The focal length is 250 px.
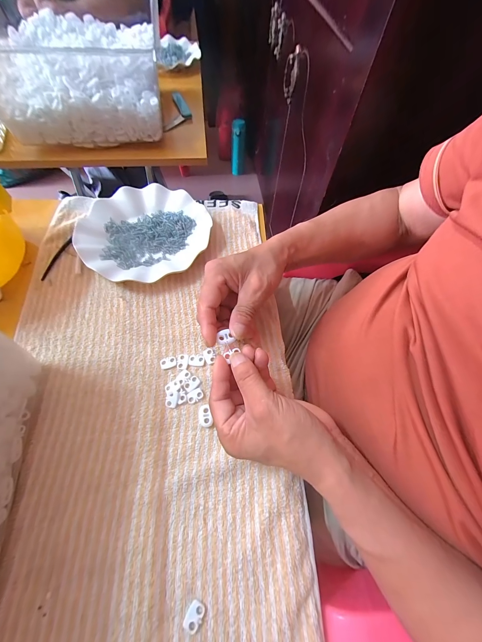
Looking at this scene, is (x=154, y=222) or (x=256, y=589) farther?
(x=154, y=222)

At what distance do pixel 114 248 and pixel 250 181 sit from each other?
105.0cm

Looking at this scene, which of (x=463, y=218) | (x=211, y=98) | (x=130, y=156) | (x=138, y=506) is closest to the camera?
(x=463, y=218)

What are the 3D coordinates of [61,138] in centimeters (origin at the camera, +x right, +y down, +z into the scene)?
(-32.6, -33.1, 45.3)

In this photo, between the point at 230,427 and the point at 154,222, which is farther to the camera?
the point at 154,222

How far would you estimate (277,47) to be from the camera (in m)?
0.765

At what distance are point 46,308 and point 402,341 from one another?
1.332 ft

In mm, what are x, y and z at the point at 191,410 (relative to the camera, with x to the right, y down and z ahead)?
(-54, 99, 274)

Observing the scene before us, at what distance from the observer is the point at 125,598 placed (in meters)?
0.207

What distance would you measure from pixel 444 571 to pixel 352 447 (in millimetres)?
94

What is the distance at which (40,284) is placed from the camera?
1.106ft

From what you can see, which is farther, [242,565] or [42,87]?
[42,87]

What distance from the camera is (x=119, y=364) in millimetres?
293

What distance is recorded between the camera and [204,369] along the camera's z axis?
294mm

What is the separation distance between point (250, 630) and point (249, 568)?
0.123ft

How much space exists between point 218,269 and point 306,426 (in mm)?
164

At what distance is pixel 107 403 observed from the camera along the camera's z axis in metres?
0.274

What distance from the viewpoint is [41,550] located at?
0.712 feet

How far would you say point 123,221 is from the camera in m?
0.382

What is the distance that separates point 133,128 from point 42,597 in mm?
629

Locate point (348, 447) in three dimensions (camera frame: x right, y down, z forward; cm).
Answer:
(9.2, 10.9, 21.4)

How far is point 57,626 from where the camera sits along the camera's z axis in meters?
0.198

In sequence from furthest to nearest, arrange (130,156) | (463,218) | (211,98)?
(211,98)
(130,156)
(463,218)
